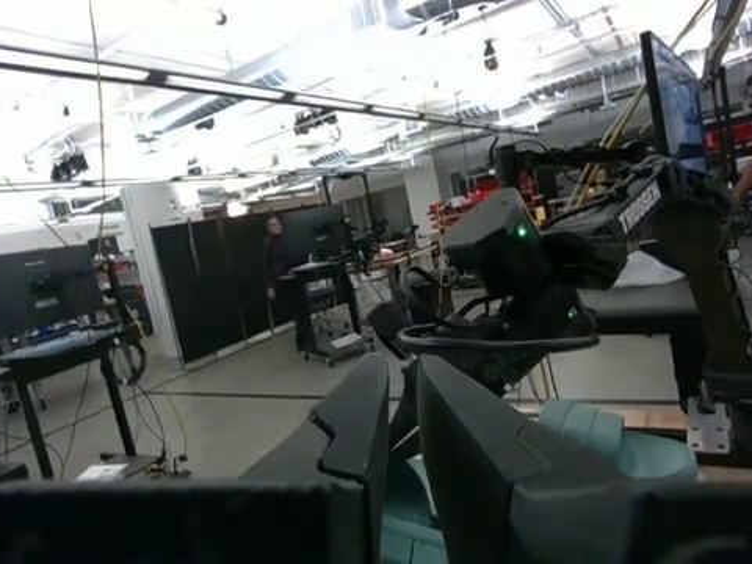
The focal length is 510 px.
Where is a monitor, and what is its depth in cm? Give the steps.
Position in the image: (32, 290)
Edges: (21, 252), (40, 326)
Apparent size = sqrt((40 - 21)^2 + (326 - 252)^2) = 76 px
Physical size: about 41.8 cm
Depth = focal length * physical size / apparent size = 510 * 41.8 / 76 = 280.5 cm
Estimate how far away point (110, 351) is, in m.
2.958
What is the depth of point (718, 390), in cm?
65.5
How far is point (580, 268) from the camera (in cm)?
40.7
